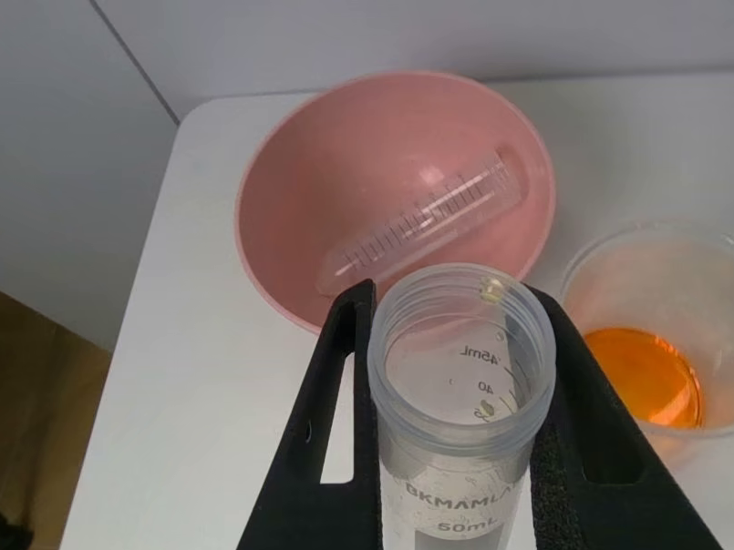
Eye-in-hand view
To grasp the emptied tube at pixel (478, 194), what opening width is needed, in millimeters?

27 millimeters

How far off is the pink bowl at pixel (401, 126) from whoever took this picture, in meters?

0.323 meters

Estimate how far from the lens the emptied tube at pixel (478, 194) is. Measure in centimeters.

31.0 centimeters

